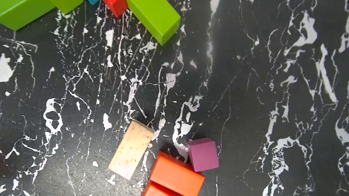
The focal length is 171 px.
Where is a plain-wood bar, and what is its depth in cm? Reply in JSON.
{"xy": [131, 149], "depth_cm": 19.8}
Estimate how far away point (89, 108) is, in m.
0.22
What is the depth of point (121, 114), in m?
0.23
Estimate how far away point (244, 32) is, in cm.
22.3
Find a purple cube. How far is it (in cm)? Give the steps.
Pixel: (203, 154)
Edges: (188, 157), (216, 151)
Size in the image = sqrt((216 - 188)^2 + (157 - 151)^2) = 29 px
True size: about 3.3 cm
Depth = focal length * true size / size in the image = 171 * 3.3 / 29 = 19.5 cm
